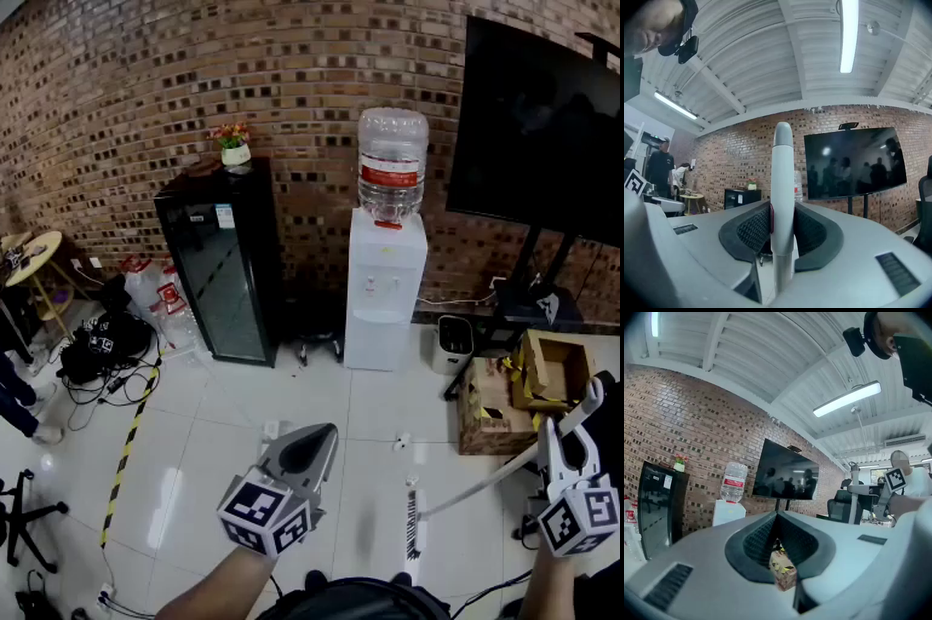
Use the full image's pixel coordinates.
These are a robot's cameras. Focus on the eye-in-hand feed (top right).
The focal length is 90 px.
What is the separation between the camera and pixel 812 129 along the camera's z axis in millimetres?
1490

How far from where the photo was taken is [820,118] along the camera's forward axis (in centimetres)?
150.1

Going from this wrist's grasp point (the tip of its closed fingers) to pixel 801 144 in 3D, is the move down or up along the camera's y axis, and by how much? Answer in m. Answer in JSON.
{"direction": "up", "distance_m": 0.209}

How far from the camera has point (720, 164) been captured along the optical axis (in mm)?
1947

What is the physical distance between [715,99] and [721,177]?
1.896 meters

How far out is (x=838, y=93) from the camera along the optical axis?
1.629m

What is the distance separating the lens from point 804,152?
1429mm

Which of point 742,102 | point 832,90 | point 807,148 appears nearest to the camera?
point 807,148

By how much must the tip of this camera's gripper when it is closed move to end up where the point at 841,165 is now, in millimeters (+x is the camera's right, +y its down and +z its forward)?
(670, 74, 740)

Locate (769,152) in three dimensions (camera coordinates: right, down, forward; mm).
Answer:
(-156, -16, 1623)

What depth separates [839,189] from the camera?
79.4 cm

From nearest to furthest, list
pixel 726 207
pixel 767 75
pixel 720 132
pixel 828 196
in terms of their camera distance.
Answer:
pixel 828 196 < pixel 726 207 < pixel 767 75 < pixel 720 132

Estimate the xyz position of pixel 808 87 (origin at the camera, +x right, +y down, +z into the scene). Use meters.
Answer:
(0.648, -1.451, 1.681)

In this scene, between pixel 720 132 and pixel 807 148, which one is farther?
pixel 720 132

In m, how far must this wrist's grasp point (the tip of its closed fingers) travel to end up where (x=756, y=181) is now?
1.551

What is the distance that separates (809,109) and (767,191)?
5.525ft

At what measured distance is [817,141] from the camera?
99.8 cm

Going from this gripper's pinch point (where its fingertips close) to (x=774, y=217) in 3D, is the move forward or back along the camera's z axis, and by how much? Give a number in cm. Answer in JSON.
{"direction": "back", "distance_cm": 3.0}

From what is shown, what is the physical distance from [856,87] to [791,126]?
1882 millimetres

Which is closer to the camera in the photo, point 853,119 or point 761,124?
point 853,119

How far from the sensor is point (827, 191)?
0.833 metres

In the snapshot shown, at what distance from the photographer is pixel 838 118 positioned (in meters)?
1.403

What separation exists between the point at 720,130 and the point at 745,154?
1274 millimetres

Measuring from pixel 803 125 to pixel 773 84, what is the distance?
107.8 centimetres

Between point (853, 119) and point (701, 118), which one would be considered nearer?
point (853, 119)

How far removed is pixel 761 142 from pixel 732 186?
1053 mm

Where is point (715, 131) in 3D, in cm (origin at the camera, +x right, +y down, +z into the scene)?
(-181.9, -65.2, 236.4)
